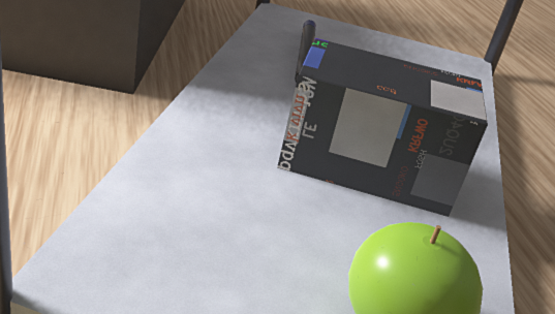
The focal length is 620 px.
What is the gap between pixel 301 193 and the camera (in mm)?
428

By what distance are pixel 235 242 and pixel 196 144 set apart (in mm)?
103

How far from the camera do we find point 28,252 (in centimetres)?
36.0

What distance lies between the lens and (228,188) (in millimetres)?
417

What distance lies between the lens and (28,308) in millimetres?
308

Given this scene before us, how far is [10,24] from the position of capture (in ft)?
1.628

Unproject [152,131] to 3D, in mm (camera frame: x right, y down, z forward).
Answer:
(-92, -19, 455)

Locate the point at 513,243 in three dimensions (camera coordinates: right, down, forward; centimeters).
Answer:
(16.6, 6.1, 45.7)

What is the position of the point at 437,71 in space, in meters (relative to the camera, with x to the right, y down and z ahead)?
(0.114, -0.061, 0.448)

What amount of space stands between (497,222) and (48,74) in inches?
14.72

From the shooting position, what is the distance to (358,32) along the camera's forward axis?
0.690 metres

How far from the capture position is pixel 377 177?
433mm

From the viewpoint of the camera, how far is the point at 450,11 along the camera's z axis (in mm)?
860

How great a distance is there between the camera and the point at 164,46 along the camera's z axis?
61.3 centimetres
